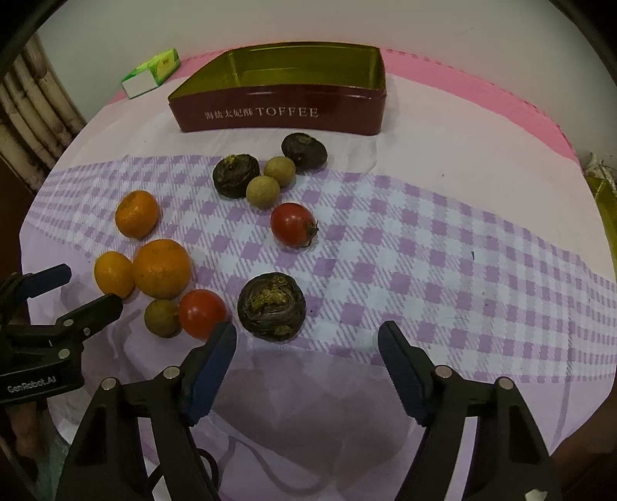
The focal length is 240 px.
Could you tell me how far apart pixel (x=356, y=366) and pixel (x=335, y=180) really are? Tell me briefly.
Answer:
A straight line from pixel (x=356, y=366) to pixel (x=335, y=180) would be 0.136 m long.
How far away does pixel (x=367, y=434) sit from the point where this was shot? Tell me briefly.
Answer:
In camera coordinates, pixel (x=367, y=434) has a depth of 0.110 m.
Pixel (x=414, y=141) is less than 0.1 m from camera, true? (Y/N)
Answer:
N
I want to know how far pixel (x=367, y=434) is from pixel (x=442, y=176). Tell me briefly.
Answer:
The distance of pixel (x=367, y=434) from pixel (x=442, y=176) is about 0.210 m.
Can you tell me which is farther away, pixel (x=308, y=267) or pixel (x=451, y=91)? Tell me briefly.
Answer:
Depth comparison of pixel (x=308, y=267) and pixel (x=451, y=91): the farther is pixel (x=451, y=91).
